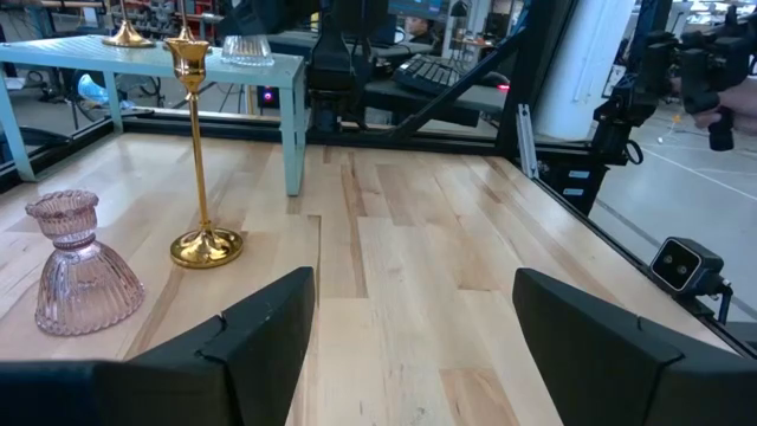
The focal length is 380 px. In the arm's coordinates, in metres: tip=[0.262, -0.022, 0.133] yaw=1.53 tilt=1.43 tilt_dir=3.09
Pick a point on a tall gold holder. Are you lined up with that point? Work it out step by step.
Tall gold holder: at (208, 246)
Where the gripper would land, going straight down: below the image
Error right in the image: about -0.158 m
Error up in the image: about 0.212 m
Image right, in the arm's axes = (cos(yaw), sin(yaw)) = (cos(1.53), sin(1.53)) = (0.041, 0.999)
Image up, in the arm's axes = (-sin(yaw), cos(yaw)) = (-0.999, 0.041)
Move = error right * image right + error up * image up = -0.158 * (0.041, 0.999) + 0.212 * (-0.999, 0.041) = (-0.218, -0.149) m
Target = tip + move = (0.262, -0.022) + (-0.218, -0.149) = (0.044, -0.171) m
Distance to move = sqrt((-0.218)^2 + (-0.149)^2) = 0.264 m
Lined up (within 0.02 m)? 0.264 >= 0.02, so no
